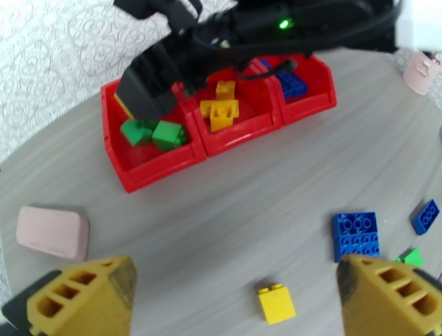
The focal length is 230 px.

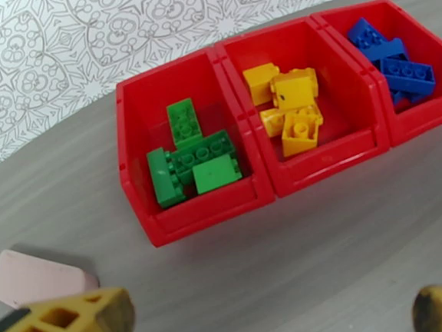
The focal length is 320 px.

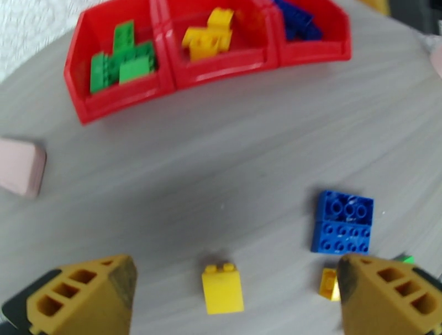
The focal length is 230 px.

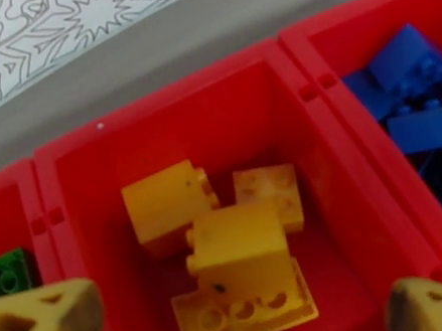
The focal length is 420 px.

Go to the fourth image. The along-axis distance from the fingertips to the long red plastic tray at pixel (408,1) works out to 0.141m.
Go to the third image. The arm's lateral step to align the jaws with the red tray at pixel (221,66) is 0.012m left.
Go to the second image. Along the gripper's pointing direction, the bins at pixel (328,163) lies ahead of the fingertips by 0.193m.
